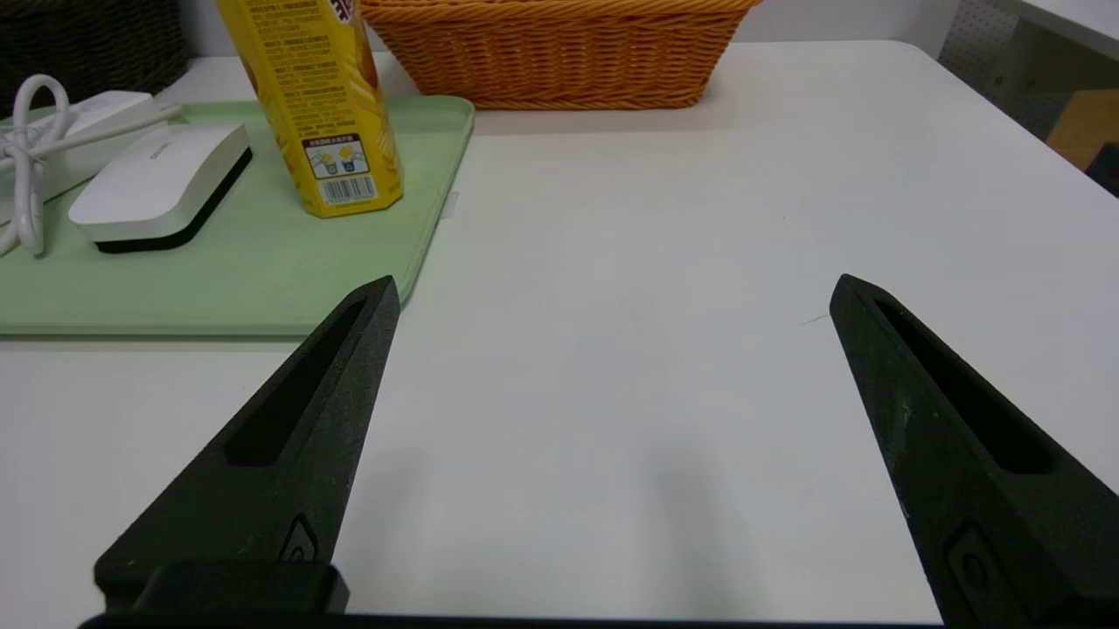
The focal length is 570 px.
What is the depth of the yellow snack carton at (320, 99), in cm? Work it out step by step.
Physical span: about 6.0 cm
Edges: (265, 113), (378, 85)
Span in pixels = sqrt((378 - 265)^2 + (113 - 85)^2) = 116 px
Depth = focal length * physical span / span in pixels = 570 * 6.0 / 116 = 29.5 cm
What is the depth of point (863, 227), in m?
0.318
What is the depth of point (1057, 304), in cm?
26.5
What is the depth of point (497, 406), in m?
0.233
